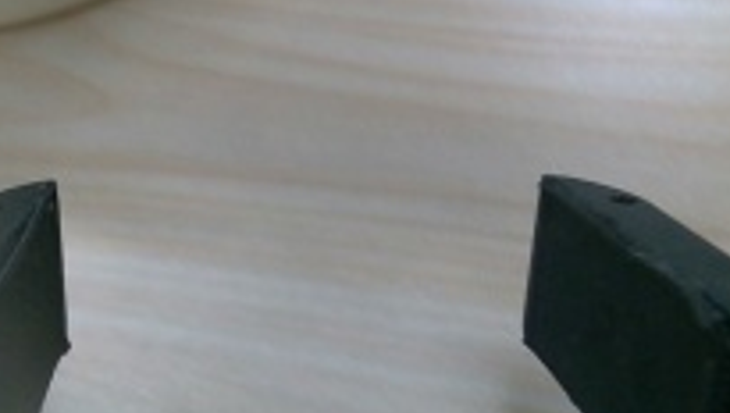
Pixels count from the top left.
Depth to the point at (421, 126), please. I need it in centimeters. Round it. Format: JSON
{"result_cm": 15}

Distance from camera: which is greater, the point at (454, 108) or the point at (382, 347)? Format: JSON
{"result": "point at (454, 108)"}

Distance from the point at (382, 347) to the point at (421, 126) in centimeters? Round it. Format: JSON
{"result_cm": 5}

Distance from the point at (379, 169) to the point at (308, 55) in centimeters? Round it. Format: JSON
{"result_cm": 3}

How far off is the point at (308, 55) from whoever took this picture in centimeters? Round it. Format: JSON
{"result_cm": 16}

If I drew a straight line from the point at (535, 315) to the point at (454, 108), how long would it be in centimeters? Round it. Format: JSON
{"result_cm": 6}

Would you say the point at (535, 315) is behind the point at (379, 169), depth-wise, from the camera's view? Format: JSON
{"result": false}

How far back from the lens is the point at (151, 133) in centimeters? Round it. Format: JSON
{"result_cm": 15}

